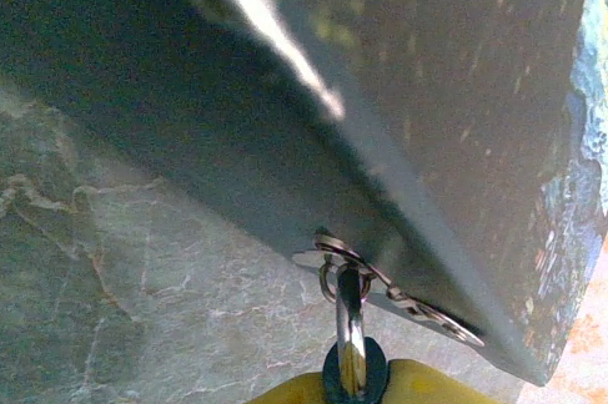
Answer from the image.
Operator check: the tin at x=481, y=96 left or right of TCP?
Right.

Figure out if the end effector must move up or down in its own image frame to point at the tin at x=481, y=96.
Up.

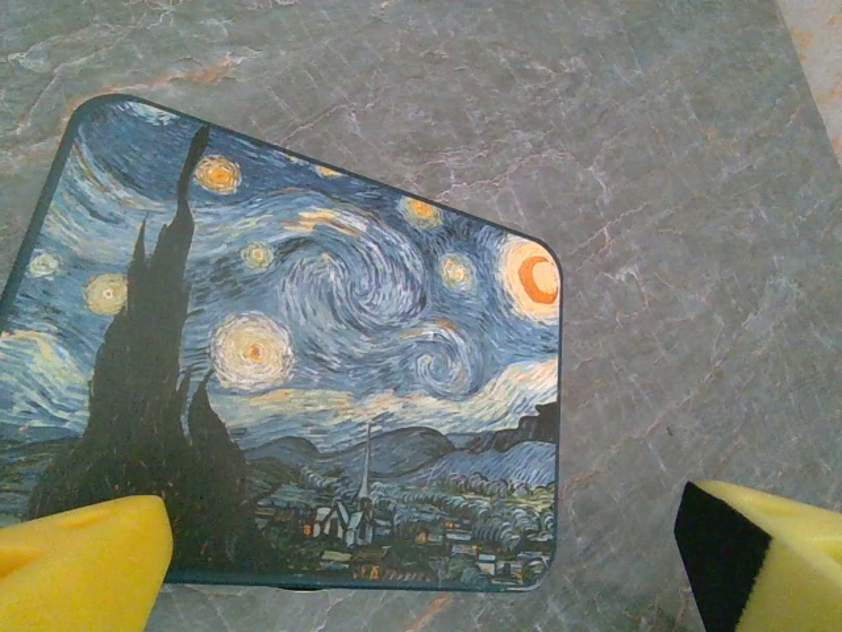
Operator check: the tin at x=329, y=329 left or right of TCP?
Left.

